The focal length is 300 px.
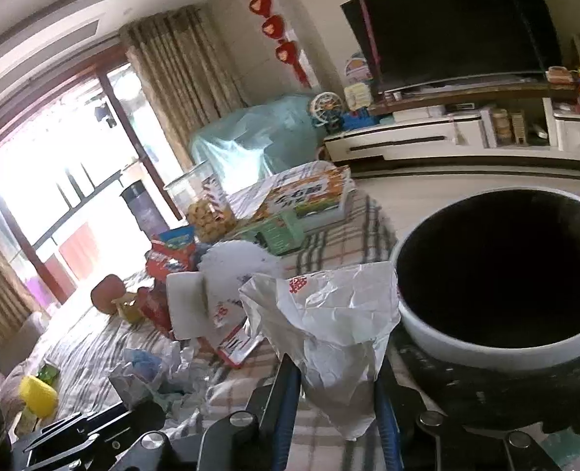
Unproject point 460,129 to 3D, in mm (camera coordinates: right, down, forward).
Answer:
(886, -618, 1373)

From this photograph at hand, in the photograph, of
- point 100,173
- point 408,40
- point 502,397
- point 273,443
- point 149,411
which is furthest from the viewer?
point 100,173

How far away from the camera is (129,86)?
2579mm

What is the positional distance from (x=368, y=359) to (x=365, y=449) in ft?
0.287

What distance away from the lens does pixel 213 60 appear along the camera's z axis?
255.6 centimetres

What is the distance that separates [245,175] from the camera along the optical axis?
7.035ft

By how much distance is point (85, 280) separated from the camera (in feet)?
9.733

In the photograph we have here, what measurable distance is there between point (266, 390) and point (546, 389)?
148mm

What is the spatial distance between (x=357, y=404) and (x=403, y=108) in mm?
1821

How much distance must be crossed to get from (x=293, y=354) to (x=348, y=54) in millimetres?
2328

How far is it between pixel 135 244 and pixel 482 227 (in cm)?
382.5

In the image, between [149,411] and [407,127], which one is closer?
[149,411]

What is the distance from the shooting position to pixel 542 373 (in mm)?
106

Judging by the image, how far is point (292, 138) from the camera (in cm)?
203.6

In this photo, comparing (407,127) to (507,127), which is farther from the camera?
(407,127)

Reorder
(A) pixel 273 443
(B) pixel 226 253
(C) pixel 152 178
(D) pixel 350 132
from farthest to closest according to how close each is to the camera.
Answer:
(C) pixel 152 178, (D) pixel 350 132, (B) pixel 226 253, (A) pixel 273 443

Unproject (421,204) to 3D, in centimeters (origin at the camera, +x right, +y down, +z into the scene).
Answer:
(63.6, -16.7, 137.4)

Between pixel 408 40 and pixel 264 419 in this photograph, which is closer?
pixel 264 419

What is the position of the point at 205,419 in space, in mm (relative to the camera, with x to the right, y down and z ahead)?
(-73, 143, 202)

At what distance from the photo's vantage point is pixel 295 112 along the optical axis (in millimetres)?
2104

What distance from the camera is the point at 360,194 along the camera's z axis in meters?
0.461

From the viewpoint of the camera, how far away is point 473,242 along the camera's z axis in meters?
0.268

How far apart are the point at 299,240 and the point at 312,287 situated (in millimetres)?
282
